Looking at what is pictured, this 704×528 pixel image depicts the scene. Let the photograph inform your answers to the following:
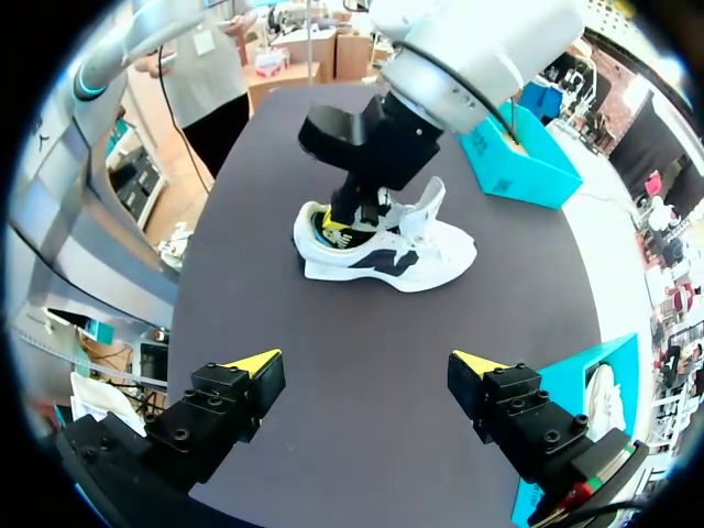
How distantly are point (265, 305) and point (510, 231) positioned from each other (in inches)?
20.34

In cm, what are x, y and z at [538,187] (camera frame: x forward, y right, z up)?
(43.7, 42.9, 20.8)

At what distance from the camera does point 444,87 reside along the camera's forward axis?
0.374ft

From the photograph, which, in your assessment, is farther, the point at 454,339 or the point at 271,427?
the point at 454,339

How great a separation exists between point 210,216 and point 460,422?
0.608 metres

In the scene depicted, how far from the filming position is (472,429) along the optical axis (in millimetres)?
282

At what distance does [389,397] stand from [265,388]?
269mm

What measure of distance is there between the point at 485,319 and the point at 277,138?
2.120 ft

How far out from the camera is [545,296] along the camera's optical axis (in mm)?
387

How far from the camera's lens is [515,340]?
0.346m

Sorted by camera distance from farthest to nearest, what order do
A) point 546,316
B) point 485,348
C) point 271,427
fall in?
1. point 546,316
2. point 485,348
3. point 271,427

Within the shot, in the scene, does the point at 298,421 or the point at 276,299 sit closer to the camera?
the point at 298,421

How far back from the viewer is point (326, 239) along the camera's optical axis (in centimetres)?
29.9

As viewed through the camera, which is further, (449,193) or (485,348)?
(449,193)

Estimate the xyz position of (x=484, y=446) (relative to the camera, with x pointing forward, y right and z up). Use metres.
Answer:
(0.267, 0.196, -0.293)

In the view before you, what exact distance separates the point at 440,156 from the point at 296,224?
1.420 feet

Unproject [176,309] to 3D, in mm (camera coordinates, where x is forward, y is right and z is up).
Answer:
(317, -353, -72)

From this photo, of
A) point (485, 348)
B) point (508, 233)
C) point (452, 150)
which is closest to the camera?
point (485, 348)

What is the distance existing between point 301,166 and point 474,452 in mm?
658

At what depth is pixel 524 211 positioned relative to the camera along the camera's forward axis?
479 mm

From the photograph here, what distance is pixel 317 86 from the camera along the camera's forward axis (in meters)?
0.675

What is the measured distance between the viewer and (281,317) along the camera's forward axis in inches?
13.27

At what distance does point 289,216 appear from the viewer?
413mm
